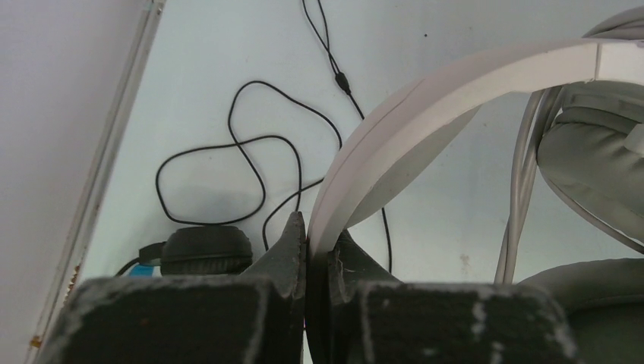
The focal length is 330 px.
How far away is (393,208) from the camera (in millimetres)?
432

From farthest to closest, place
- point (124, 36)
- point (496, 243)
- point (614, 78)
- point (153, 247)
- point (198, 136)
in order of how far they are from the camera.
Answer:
point (124, 36), point (198, 136), point (496, 243), point (153, 247), point (614, 78)

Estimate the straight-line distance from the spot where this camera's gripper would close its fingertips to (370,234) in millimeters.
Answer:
285

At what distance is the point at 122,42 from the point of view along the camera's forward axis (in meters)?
0.55

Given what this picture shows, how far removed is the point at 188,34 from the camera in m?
0.53

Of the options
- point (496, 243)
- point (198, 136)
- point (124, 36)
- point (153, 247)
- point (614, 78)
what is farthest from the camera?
point (124, 36)

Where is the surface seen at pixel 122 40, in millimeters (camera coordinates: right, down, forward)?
(-345, -244, 553)

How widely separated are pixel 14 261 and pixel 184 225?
21.8 centimetres

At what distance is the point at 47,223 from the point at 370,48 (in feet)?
1.75

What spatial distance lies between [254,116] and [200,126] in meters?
0.08

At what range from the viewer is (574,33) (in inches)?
18.92

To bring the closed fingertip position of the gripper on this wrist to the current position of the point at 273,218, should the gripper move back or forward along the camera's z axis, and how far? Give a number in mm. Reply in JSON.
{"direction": "forward", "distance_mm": 288}

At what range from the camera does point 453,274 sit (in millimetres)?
404

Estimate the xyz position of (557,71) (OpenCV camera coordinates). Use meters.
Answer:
(0.060, -0.029, 0.084)

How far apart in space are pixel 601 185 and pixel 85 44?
2.045ft

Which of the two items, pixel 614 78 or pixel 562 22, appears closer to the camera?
pixel 614 78

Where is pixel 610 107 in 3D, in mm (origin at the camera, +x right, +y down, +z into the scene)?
(94, -25, 106)

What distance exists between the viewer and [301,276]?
8.2cm

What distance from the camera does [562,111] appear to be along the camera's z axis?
0.424 feet

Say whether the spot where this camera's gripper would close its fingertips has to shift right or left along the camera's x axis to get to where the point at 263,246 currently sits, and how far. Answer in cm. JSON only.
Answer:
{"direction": "left", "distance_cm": 7.7}

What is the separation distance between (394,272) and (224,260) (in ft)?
0.68

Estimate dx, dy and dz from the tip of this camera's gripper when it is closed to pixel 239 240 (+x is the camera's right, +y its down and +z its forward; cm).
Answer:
(-9.4, 4.7, 22.2)

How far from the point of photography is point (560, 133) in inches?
4.80

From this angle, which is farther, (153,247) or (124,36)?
(124,36)

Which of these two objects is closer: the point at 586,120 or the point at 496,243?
the point at 586,120

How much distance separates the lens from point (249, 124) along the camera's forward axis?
18.72 inches

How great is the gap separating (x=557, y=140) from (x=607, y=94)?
0.075ft
